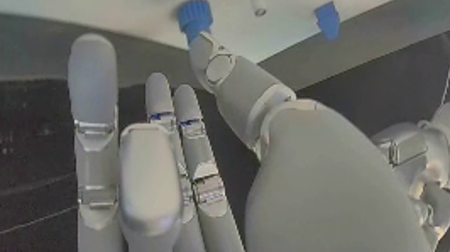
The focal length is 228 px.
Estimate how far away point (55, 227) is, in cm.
43.8
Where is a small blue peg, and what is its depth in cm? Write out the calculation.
Location: (195, 11)
Edges: (179, 28), (210, 11)
Span in pixels = sqrt((210 - 179)^2 + (28 - 11)^2) = 35 px
True span ≈ 2.1 cm
Distance = focal length * true span / span in pixels = 228 * 2.1 / 35 = 13.7 cm
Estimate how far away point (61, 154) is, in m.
0.49
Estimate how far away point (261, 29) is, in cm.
20.3
